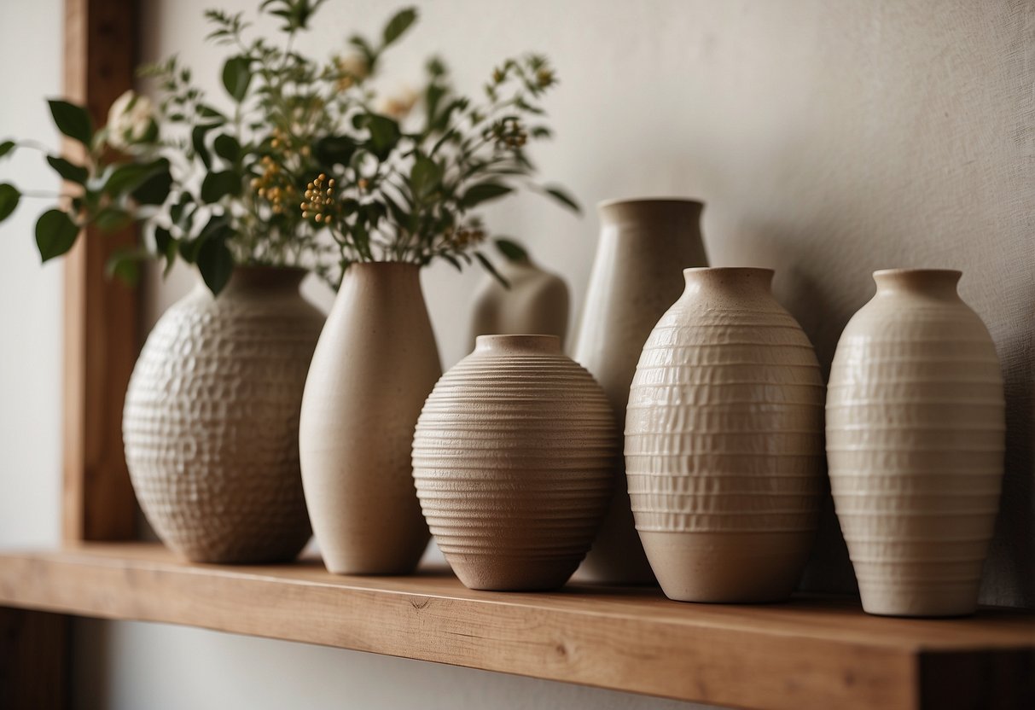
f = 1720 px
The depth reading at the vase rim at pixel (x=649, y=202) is one hundred forty-four centimetres.
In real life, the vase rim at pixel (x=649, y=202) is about nine centimetres long.
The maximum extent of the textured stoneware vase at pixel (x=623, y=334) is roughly thirty-two centimetres.
